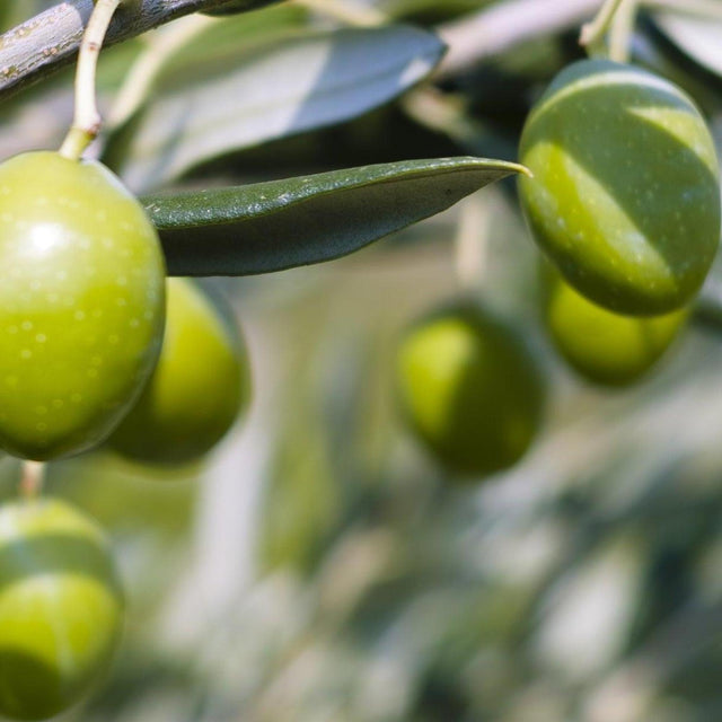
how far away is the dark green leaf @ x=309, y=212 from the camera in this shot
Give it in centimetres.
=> 18.7 centimetres
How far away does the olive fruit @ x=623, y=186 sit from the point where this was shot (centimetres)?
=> 19.2 centimetres
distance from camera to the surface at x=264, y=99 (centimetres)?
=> 24.8 centimetres
